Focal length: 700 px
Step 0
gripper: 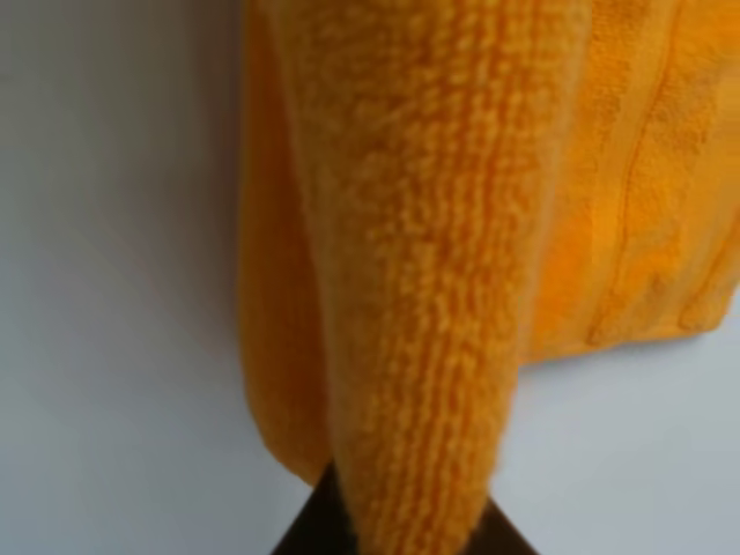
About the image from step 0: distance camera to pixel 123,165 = 6.2 in
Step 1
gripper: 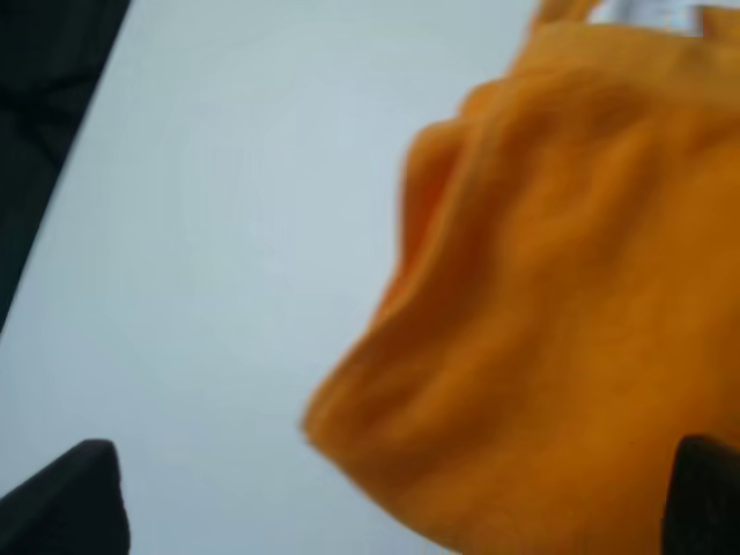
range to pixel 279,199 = 15.7 in
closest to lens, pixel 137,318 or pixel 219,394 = pixel 219,394
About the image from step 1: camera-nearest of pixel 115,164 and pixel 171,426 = pixel 171,426
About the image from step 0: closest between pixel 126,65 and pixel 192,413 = pixel 126,65
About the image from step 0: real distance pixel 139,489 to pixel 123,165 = 3.6 in
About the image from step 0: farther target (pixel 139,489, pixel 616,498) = pixel 616,498
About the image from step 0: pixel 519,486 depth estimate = 11.4 in
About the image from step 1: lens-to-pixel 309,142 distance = 15.1 in
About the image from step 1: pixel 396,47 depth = 13.7 in
